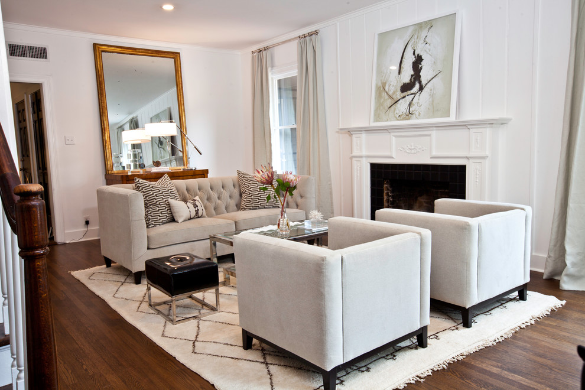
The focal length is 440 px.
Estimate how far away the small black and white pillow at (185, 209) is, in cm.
432.8
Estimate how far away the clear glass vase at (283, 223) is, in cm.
373.4
